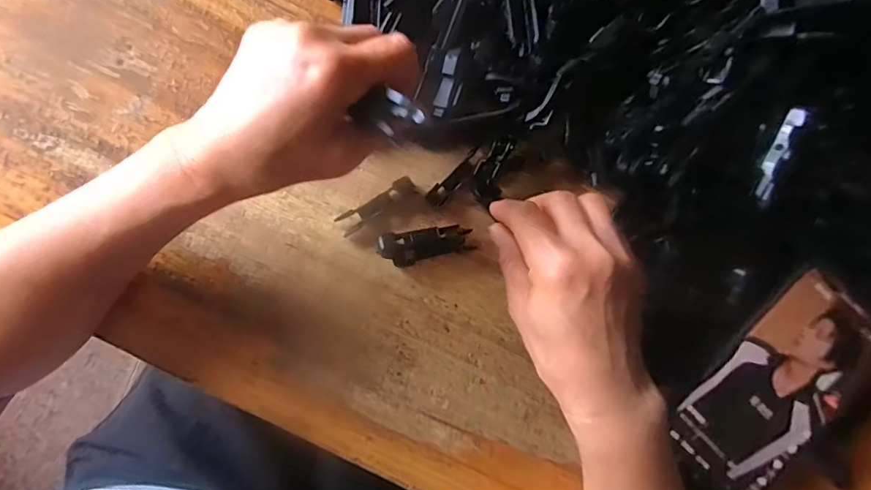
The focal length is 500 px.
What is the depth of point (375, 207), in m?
0.322
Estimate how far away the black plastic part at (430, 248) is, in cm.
32.2
